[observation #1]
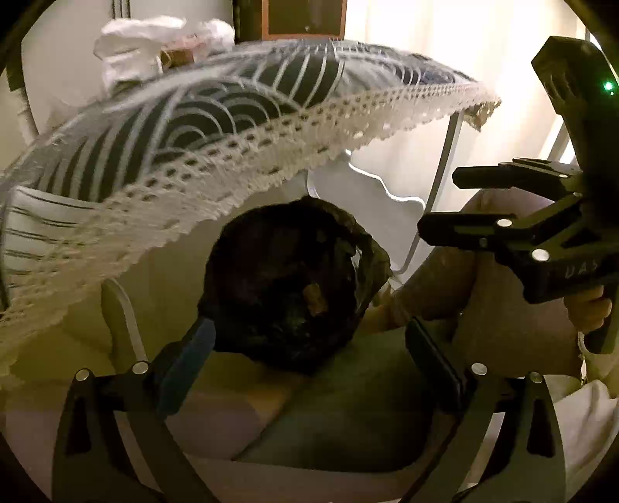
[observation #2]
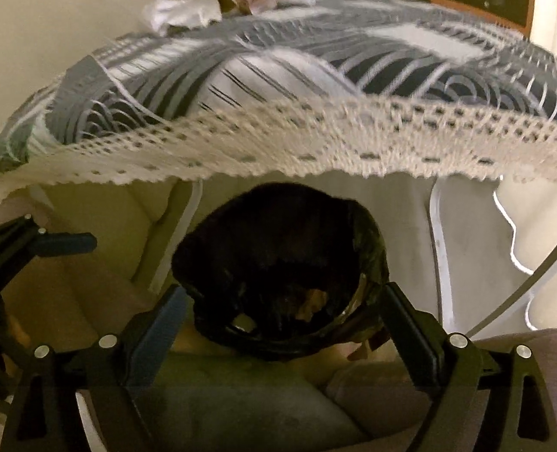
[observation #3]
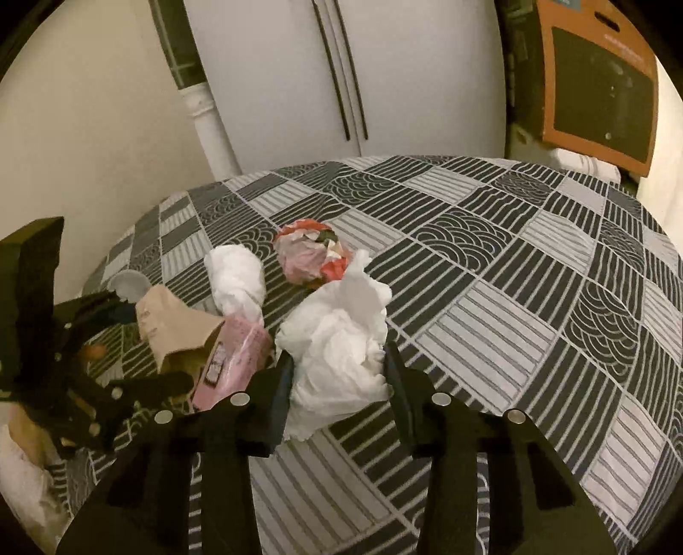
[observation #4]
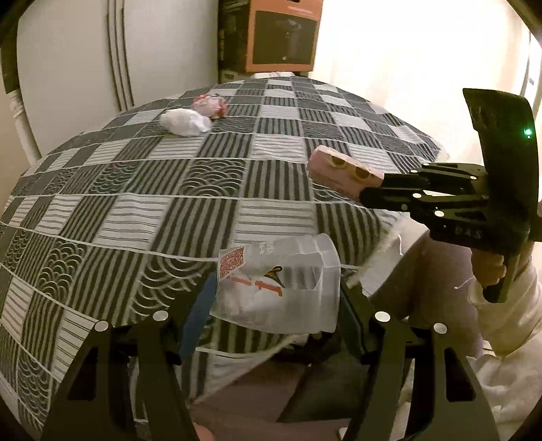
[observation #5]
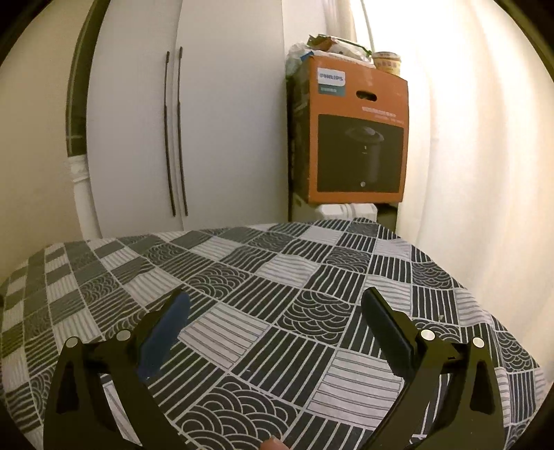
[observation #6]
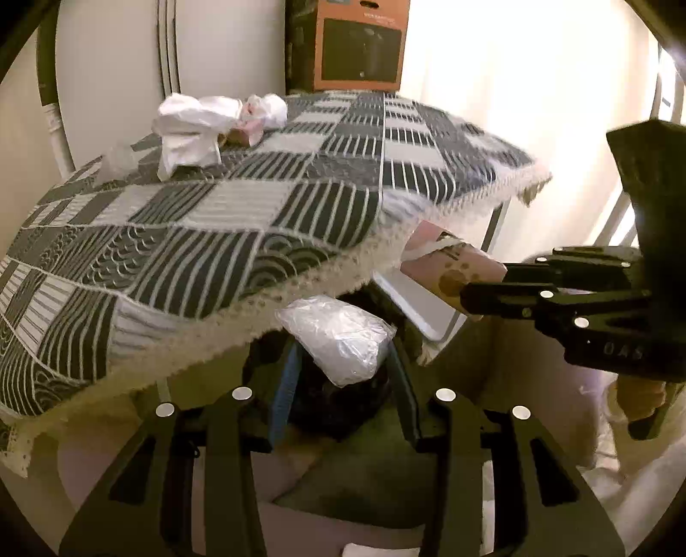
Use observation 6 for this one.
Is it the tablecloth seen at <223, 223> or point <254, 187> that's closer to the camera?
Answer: The tablecloth seen at <223, 223>
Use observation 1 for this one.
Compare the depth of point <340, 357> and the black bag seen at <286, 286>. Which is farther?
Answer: The black bag seen at <286, 286>
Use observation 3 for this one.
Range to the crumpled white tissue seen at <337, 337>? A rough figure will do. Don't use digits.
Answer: Ten centimetres
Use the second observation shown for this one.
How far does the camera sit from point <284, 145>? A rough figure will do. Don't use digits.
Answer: Thirteen centimetres
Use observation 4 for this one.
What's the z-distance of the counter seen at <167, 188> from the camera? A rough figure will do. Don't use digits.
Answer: Twenty-two centimetres
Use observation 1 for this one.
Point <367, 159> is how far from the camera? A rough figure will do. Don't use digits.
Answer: One hundred twenty-two centimetres
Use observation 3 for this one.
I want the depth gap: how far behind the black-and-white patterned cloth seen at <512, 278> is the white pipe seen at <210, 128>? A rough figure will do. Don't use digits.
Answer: Sixty-three centimetres
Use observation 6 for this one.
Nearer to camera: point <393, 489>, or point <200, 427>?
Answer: Point <200, 427>
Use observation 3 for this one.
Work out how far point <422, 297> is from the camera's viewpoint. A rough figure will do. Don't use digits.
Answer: Eighteen centimetres
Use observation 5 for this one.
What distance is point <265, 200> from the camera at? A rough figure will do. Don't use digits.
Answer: Ninety-six centimetres
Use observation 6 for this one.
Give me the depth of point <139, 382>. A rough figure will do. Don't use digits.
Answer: Thirteen centimetres
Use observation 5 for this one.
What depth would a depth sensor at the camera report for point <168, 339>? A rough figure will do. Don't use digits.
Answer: Eight centimetres
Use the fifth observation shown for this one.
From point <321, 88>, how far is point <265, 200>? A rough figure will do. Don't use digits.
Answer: Fifty-five centimetres
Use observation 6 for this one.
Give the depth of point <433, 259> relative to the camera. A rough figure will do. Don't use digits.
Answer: Fifteen centimetres
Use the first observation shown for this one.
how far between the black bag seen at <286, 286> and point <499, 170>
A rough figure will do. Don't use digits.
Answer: Forty centimetres
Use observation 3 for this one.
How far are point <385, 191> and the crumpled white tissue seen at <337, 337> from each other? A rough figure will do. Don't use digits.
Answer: Twenty-three centimetres
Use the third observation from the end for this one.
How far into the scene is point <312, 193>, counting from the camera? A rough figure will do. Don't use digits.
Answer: Twenty-three centimetres
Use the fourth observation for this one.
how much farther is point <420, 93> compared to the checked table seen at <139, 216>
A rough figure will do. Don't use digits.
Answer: Forty-two centimetres
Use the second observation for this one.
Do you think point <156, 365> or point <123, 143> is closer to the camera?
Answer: Point <156, 365>
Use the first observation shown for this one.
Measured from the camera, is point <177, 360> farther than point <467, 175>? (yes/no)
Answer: No
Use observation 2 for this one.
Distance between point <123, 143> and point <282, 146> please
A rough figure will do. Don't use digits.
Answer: Ten centimetres
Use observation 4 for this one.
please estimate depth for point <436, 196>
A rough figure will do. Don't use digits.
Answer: Twelve centimetres
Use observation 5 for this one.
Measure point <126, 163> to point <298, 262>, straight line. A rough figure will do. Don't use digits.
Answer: Ninety-one centimetres
